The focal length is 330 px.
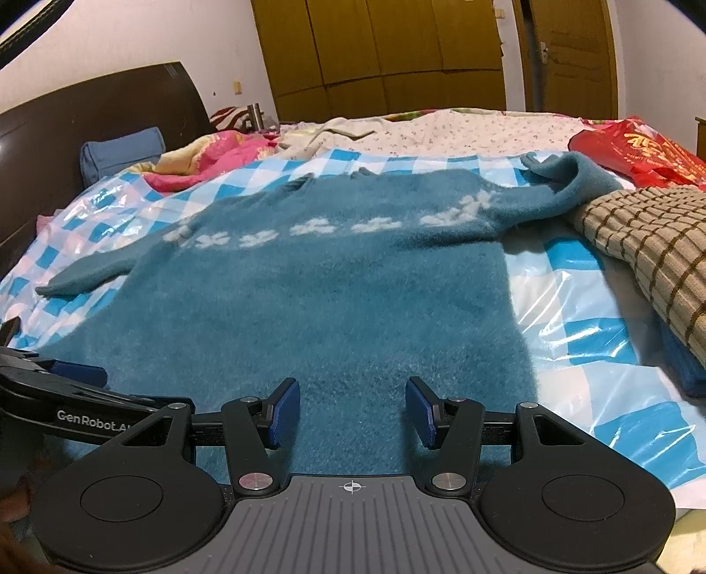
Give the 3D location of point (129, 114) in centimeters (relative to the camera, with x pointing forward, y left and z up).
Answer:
(91.9, 89.6, 76.3)

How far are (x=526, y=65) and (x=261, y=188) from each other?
2693mm

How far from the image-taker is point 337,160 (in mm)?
575

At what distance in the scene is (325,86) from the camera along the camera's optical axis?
1.99 m

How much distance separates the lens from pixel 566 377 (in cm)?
16.0

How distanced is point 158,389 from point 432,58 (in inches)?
92.79

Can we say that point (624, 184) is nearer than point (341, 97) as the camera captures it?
Yes

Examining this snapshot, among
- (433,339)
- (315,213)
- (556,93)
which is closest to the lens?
(433,339)

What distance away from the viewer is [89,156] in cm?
72.4

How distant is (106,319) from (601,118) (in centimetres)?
326.2

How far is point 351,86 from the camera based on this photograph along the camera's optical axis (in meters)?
1.96

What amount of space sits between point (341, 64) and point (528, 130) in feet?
5.96

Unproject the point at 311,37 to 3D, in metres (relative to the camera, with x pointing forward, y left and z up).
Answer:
(1.746, 0.301, 1.904)

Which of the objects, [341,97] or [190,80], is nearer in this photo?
[190,80]

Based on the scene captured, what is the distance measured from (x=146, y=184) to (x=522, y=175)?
885 mm

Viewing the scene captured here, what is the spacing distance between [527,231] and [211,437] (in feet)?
1.10

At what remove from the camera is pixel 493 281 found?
0.799 ft

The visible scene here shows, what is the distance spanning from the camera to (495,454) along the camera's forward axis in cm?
12.2

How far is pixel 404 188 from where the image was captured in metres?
0.41

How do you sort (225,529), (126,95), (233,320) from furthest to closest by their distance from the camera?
1. (126,95)
2. (233,320)
3. (225,529)

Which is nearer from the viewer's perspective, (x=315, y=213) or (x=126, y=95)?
(x=315, y=213)

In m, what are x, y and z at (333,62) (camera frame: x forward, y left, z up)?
(1.854, 0.143, 1.718)

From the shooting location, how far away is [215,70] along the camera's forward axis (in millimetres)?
1491
